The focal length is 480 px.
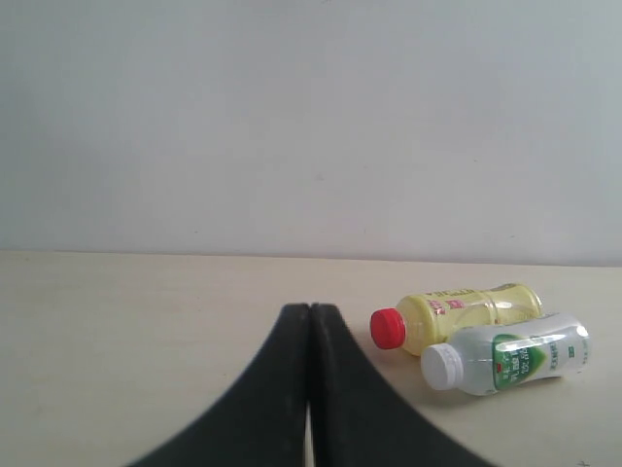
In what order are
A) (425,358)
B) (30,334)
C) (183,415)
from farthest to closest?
(30,334) > (425,358) > (183,415)

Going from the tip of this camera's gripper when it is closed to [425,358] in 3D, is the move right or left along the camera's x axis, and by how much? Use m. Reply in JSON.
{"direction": "right", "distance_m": 0.107}

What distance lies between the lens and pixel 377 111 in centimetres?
67.3

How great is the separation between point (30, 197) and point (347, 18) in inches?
18.87

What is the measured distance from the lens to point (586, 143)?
0.739 meters

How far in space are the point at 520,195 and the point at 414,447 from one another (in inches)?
30.09

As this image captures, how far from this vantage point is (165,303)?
567mm

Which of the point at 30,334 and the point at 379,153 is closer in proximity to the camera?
the point at 30,334

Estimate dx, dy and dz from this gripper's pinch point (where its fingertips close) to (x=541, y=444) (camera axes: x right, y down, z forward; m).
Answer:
(0.198, 0.167, 0.295)

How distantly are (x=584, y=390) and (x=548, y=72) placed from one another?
43.4 cm

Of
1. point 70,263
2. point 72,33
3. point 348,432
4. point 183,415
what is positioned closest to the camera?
point 348,432

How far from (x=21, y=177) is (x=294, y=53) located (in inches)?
15.47

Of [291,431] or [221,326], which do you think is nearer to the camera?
[291,431]

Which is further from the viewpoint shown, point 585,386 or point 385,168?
point 385,168

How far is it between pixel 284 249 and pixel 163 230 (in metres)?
0.178

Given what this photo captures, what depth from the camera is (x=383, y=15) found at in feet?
2.056

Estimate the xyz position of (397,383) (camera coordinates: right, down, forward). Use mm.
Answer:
(87, 168, 471)

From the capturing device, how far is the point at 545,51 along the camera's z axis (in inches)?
26.71

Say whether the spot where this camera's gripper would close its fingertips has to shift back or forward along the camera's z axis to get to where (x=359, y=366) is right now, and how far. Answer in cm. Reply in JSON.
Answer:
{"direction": "back", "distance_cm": 3.3}

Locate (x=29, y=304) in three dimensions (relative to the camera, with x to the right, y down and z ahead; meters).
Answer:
(-0.312, 0.103, 0.540)

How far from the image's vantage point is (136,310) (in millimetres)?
546

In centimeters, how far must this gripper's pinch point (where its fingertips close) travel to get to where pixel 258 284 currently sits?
52.1

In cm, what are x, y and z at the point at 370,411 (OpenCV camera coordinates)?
(0.9, 3.0, 7.2)

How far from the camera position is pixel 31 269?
0.615m

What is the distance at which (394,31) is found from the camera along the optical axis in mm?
636

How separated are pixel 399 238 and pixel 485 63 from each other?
11.04 inches

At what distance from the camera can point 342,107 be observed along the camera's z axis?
2.174 feet
